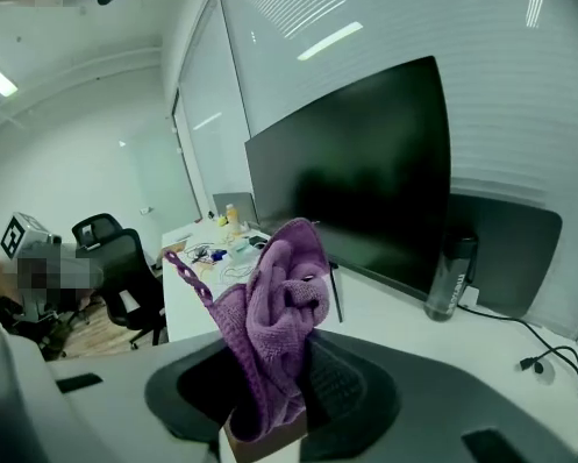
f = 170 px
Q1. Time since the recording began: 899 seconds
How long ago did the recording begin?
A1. The recording began 899 seconds ago.

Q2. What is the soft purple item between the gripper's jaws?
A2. A purple cloth

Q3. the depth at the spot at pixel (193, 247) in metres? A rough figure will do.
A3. 1.01

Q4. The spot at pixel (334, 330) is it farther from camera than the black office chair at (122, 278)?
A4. Nope

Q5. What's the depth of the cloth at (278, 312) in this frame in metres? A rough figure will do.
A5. 0.09

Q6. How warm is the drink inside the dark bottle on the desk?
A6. I can't tell the temperature of anything inside the bottle from a photo.

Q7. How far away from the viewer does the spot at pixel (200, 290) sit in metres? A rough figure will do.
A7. 0.09

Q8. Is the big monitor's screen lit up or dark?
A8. Dark

